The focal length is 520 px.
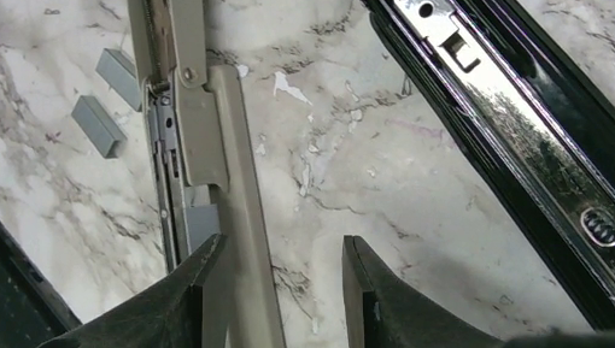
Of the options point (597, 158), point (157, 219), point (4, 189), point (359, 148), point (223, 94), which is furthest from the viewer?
point (4, 189)

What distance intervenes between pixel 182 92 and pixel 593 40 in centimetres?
13.7

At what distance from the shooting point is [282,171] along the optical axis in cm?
20.5

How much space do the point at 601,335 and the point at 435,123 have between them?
0.466 feet

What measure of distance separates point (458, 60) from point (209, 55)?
118mm

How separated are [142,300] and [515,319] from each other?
119 millimetres

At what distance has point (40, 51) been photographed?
285mm

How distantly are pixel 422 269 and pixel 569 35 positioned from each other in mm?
85

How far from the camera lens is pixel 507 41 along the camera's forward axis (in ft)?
0.444

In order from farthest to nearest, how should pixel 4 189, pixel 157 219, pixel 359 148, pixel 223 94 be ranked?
1. pixel 4 189
2. pixel 157 219
3. pixel 223 94
4. pixel 359 148

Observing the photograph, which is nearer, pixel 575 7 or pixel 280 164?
pixel 575 7

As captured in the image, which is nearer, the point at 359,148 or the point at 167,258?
the point at 359,148

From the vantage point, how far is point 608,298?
12.8cm

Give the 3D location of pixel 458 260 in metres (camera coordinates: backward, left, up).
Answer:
(-0.171, -0.049, -0.028)

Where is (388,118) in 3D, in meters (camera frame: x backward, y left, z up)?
(-0.180, -0.028, 0.019)

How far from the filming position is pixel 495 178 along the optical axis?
0.152 meters

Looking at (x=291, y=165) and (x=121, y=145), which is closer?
(x=291, y=165)

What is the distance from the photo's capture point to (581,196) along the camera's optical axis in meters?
0.125

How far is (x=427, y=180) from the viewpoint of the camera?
0.174 metres

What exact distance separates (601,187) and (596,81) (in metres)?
0.039

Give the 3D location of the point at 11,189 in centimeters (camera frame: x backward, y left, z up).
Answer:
(-31.1, 17.7, -0.9)

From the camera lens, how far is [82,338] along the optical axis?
7.6cm

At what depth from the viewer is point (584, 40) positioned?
147mm
